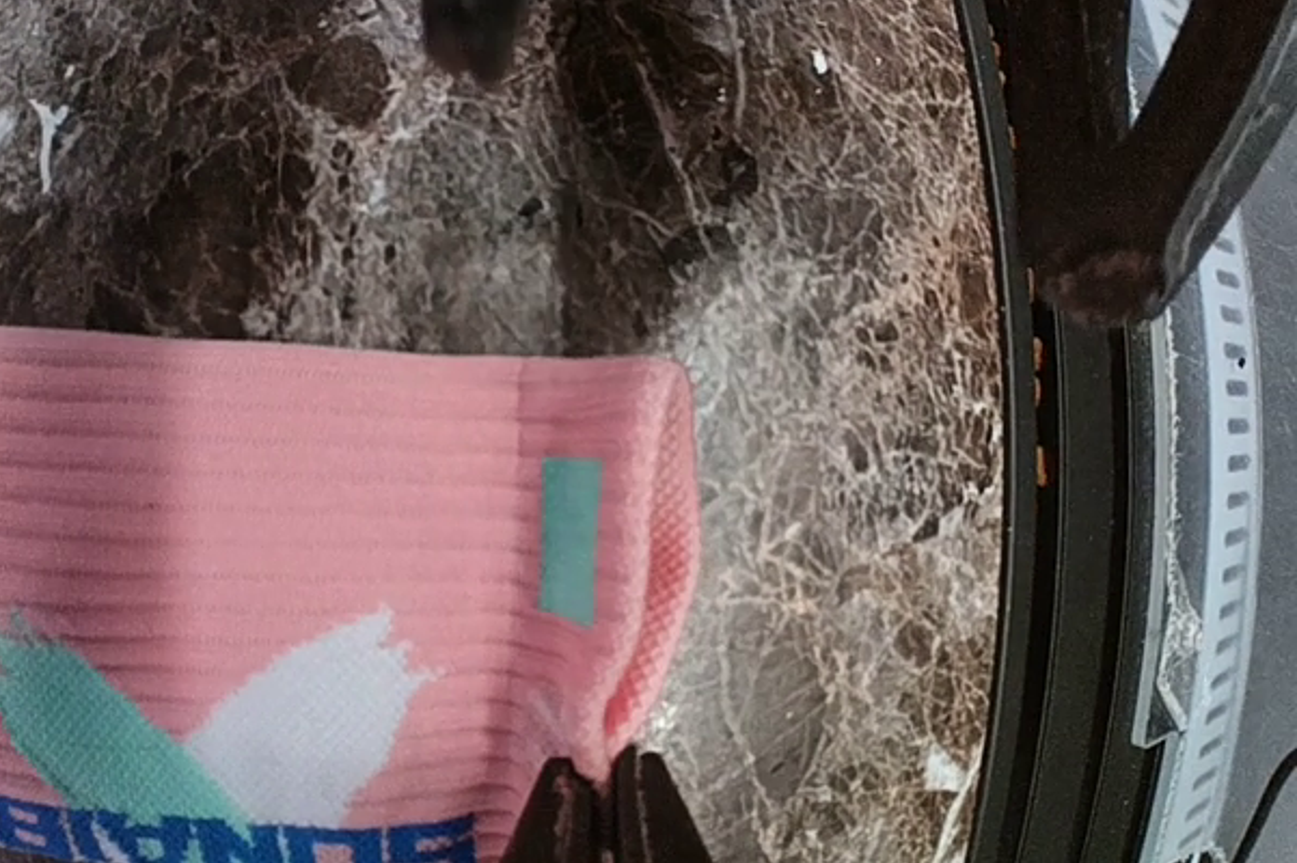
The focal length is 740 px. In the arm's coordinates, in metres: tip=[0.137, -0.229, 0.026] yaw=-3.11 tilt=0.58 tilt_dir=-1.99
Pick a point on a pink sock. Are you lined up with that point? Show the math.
Pink sock: at (272, 613)
Spot straight below the gripper: (577, 742)
Gap right in the image ≈ -0.044 m
Gap up in the image ≈ 0.023 m
Image right, in the arm's axes = (cos(yaw), sin(yaw)) = (cos(-3.11), sin(-3.11)) = (-1.000, -0.032)
Image up, in the arm's axes = (-sin(yaw), cos(yaw)) = (0.032, -1.000)
Move = gap right × image right + gap up × image up = -0.044 × (-1.000, -0.032) + 0.023 × (0.032, -1.000) = (0.045, -0.022) m
Target = tip + move = (0.137, -0.229) + (0.045, -0.022) = (0.182, -0.251) m
Distance to move = √(0.045² + (-0.022)²) = 0.050 m
Lined up (within 0.02 m)? 0.050 ≥ 0.02, so no
